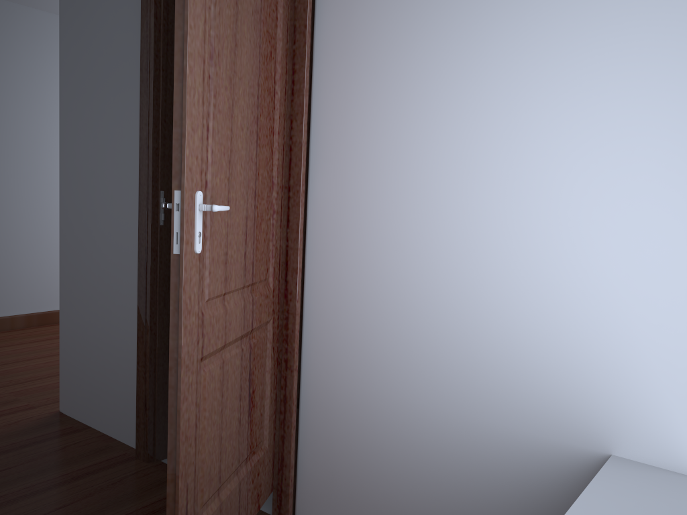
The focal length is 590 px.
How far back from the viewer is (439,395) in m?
1.66

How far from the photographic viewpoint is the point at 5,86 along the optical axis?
444 centimetres

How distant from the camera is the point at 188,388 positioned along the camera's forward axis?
1337 mm

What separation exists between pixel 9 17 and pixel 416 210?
4.17 m

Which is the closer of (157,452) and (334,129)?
(334,129)

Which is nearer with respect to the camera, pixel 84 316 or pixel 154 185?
pixel 154 185

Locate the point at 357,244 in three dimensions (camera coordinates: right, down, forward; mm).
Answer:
(44, -40, 1809)

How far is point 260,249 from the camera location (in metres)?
1.75

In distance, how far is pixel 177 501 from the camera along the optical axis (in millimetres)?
1326

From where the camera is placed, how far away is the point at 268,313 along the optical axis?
1.84m

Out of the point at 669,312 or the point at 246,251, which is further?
the point at 246,251

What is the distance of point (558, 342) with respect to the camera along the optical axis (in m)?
1.46

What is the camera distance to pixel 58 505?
2.10 metres

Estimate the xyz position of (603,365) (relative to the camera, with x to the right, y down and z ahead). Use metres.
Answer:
(0.61, 0.25, 1.39)

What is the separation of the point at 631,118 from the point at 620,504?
2.69 feet

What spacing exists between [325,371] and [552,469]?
74cm

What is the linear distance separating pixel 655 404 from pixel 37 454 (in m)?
2.35

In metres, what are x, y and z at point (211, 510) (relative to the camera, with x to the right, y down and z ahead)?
(-0.34, 0.65, 1.52)

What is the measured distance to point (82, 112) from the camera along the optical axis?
271 cm

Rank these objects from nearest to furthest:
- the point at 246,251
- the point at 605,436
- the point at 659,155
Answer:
the point at 659,155, the point at 605,436, the point at 246,251

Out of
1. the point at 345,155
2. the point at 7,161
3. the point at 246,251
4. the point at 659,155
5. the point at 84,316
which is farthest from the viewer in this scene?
the point at 7,161

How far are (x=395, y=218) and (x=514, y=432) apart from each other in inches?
26.1

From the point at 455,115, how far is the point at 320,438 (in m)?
1.10
